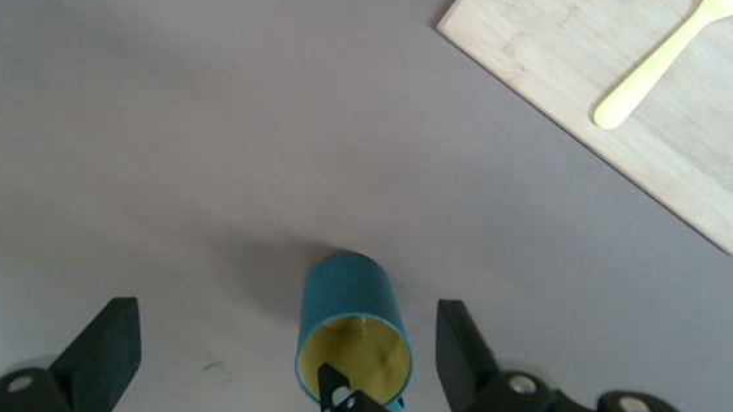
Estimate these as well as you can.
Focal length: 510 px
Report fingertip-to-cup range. 24.2cm
